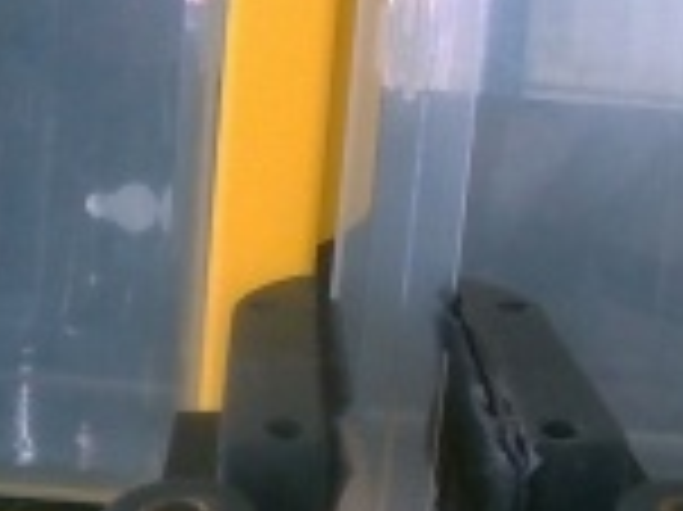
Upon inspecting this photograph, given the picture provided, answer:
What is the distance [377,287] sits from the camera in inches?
3.62

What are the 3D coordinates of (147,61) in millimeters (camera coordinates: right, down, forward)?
(-20, -20, 102)

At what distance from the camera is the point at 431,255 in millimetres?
93

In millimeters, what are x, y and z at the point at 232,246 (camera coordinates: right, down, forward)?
(-10, -1, 93)

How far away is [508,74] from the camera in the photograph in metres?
0.10

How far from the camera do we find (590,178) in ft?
0.33

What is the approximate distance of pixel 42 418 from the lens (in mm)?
98

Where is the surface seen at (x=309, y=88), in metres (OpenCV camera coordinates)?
(-0.003, -0.015, 0.092)

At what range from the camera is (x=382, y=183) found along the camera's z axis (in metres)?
0.09

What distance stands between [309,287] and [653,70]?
4.1cm

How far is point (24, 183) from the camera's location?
100 mm

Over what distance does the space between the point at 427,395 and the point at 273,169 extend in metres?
0.03

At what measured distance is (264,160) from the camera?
0.304 ft

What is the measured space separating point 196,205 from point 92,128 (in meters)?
0.01

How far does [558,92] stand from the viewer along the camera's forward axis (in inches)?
3.92
